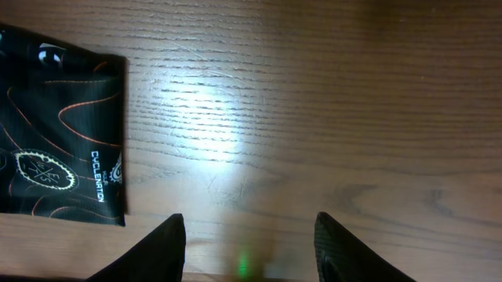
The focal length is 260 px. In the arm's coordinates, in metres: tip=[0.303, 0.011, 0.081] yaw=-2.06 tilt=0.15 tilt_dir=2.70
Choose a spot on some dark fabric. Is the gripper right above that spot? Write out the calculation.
Dark fabric: at (61, 81)
Spot straight below the gripper: (248, 112)
Offset right in the image: about -0.112 m
Offset up in the image: about 0.028 m
Image right, in the arm's axes = (cos(yaw), sin(yaw)) = (cos(-2.06), sin(-2.06)) = (-0.470, -0.883)
Image up, in the arm's axes = (-sin(yaw), cos(yaw)) = (0.883, -0.470)
Move = offset right * image right + offset up * image up = -0.112 * (-0.470, -0.883) + 0.028 * (0.883, -0.470) = (0.077, 0.086) m
Target = tip + move = (0.303, 0.011) + (0.077, 0.086) = (0.380, 0.097) m
Distance to move = sqrt(0.077^2 + 0.086^2) = 0.115 m
Lined up (within 0.02 m)? 0.115 >= 0.02, so no
